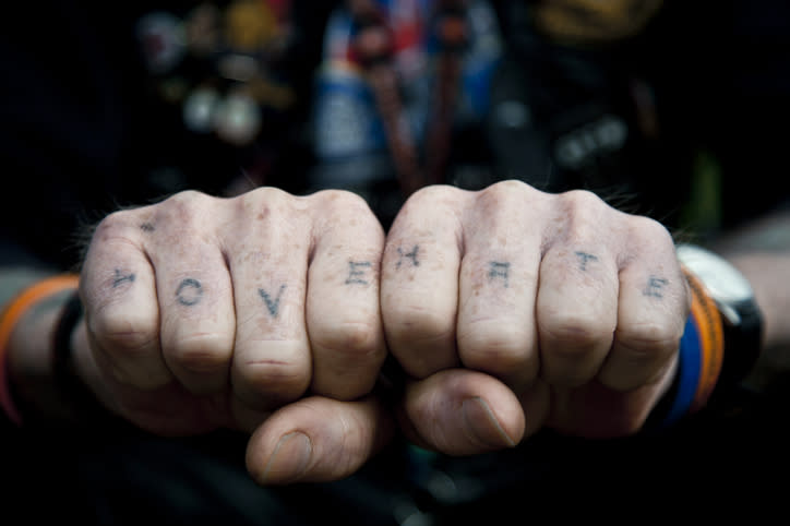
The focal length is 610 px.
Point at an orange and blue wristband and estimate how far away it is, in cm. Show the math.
Position in the image: (696, 356)
Opposite edges: (686, 415), (701, 282)
Size in the image = √((701 − 686)² + (415 − 282)²) = 134 px
Actual size ≈ 4.4 cm
Depth = focal length × actual size / size in the image = 610 × 4.4 / 134 = 20.0 cm
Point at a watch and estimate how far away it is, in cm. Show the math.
Position in the image: (729, 309)
Opposite edges: (706, 249), (750, 370)
Size in the image = √((750 − 706)² + (370 − 249)²) = 129 px
Actual size ≈ 4.7 cm
Depth = focal length × actual size / size in the image = 610 × 4.7 / 129 = 22.2 cm
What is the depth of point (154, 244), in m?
0.167
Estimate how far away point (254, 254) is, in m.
0.160
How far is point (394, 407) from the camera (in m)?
0.180
